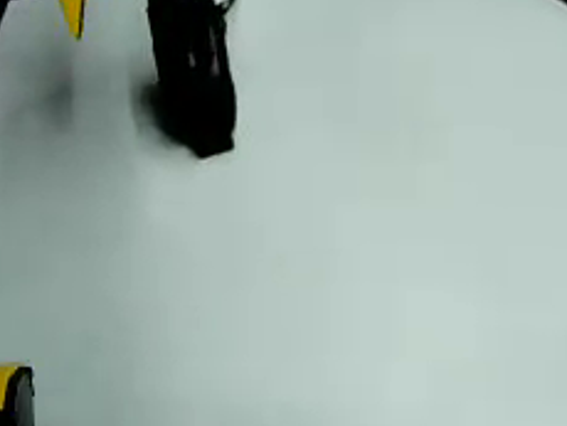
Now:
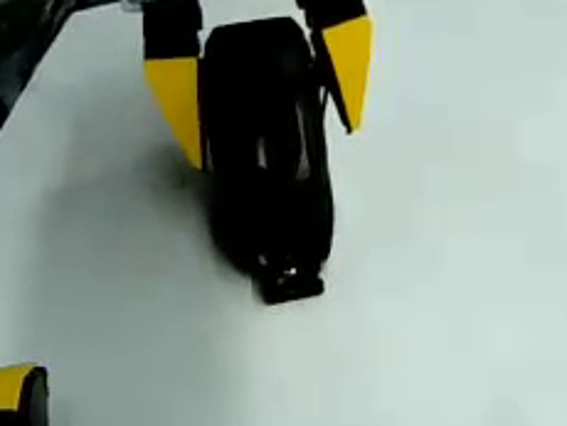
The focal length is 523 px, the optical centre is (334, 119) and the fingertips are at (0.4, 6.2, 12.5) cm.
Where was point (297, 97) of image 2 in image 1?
[209, 22]
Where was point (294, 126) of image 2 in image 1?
[209, 43]
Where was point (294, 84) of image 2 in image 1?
[206, 11]
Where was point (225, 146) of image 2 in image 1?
[165, 52]
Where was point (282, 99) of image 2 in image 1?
[201, 24]
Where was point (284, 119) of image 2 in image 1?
[203, 36]
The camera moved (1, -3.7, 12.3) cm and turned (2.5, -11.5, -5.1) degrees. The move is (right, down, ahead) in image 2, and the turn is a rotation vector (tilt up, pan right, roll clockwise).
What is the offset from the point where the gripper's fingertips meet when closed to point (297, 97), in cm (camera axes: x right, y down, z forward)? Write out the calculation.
Same point in image 1: (209, 22)
Lens distortion: small
With the camera's turn undone = (209, 22) rotated by (-2.5, 11.5, 5.1) degrees = (324, 42)
Shift in y = 42 - 97 = -55 px
Pixels from centre = 42 - 119 = -77 px
Depth = (focal length * move down - pixels from centre * move ahead) / shift = (523 * (-3.7) - (-77) * 12.3) / (-55) = (-1935.1 - (-947.1)) / (-55) = -988 / (-55) = 18.0 cm
Right of the camera = (x - centre x) * depth / focal length = (297 - 334) * 18.0 / 523 = -1.3 cm
Down from the camera = (y - centre y) * depth / focal length = (97 - 119) * 18.0 / 523 = -0.8 cm
Offset = (right, down, depth) - fingertips = (-1.3, -0.8, 18.0) - (0.4, 6.2, 12.5) = (-1.7, -7.0, 5.5) cm
Would the fingertips close on that exact spot? no
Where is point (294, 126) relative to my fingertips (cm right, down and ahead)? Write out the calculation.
Same point in image 1: (209, 43)
Lens distortion: small
With the camera's turn undone = (209, 43) rotated by (-2.5, 11.5, 5.1) degrees = (322, 62)
Shift in y = 62 - 126 = -64 px
Pixels from centre = 62 - 119 = -57 px
Depth = (focal length * move down - pixels from centre * move ahead) / shift = (523 * (-3.7) - (-57) * 12.3) / (-64) = (-1935.1 - (-701.1)) / (-64) = -1234 / (-64) = 19.3 cm
Right of the camera = (x - centre x) * depth / focal length = (294 - 334) * 19.3 / 523 = -1.5 cm
Down from the camera = (y - centre y) * depth / focal length = (126 - 119) * 19.3 / 523 = 0.3 cm
Offset = (right, down, depth) - fingertips = (-1.5, 0.3, 19.3) - (0.4, 6.2, 12.5) = (-1.9, -5.9, 6.8) cm
Would the fingertips close on that exact spot? no
